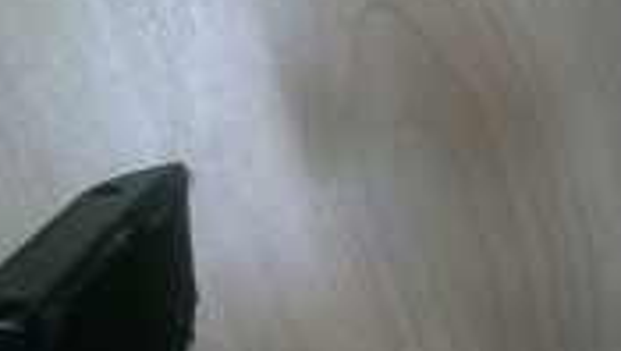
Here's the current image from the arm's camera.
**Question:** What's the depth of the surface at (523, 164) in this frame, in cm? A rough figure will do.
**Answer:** approximately 14 cm

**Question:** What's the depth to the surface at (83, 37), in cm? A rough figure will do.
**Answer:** approximately 15 cm

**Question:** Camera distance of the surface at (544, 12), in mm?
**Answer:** approximately 135 mm

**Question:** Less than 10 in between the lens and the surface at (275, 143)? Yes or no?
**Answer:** yes

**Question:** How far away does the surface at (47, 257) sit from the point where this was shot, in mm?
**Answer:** approximately 76 mm

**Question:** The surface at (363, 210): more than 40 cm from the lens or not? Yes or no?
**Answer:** no

